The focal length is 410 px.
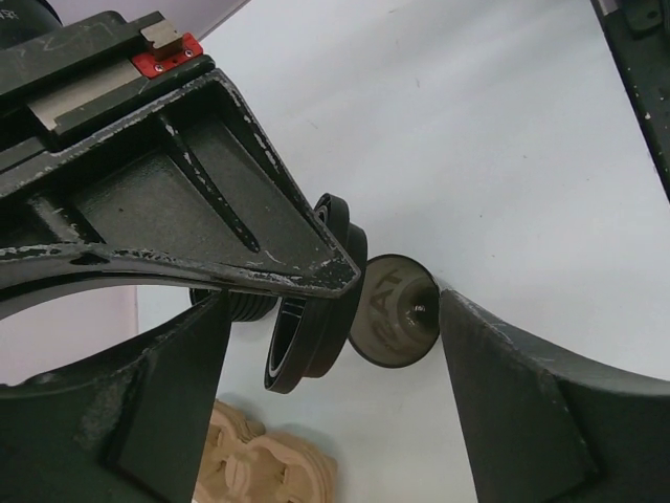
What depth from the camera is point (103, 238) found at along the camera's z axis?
11.3cm

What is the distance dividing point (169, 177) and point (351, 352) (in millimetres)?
347

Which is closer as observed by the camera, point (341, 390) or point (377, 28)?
point (341, 390)

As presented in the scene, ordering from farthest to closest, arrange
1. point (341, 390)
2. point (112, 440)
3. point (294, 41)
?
point (294, 41)
point (341, 390)
point (112, 440)

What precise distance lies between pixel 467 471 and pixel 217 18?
0.749 metres

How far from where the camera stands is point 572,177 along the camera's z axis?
34.5 cm

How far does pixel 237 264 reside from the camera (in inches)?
4.96

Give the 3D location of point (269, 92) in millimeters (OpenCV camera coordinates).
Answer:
(-95, -223, 562)

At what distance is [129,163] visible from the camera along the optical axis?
0.395 ft

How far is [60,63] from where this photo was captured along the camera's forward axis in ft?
0.342

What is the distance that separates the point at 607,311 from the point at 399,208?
20.8 cm

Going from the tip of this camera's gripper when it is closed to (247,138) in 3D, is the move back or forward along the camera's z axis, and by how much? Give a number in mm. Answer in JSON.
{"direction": "back", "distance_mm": 18}

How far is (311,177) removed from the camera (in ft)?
1.646

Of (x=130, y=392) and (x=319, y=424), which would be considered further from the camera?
(x=319, y=424)

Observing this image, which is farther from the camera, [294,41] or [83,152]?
[294,41]

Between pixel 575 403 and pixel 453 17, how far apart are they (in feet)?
1.506

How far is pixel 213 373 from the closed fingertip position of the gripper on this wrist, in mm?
48

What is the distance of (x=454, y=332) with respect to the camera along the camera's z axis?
0.419 ft

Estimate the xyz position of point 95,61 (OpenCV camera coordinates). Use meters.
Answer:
(-0.066, -0.052, 0.110)

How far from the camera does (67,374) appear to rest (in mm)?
78

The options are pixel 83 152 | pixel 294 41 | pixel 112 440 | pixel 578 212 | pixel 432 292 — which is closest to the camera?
pixel 112 440

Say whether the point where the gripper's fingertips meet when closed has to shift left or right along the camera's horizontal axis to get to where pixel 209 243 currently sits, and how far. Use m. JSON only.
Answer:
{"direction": "left", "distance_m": 0.037}

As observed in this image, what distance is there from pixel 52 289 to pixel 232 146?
0.235 ft

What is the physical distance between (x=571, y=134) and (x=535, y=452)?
348 millimetres

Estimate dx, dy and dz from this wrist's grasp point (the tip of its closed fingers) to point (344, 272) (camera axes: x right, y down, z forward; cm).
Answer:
(0.4, -1.1, -1.0)

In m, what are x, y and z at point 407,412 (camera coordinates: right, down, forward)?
(0.067, 0.154, 0.398)

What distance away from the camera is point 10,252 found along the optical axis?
0.325ft
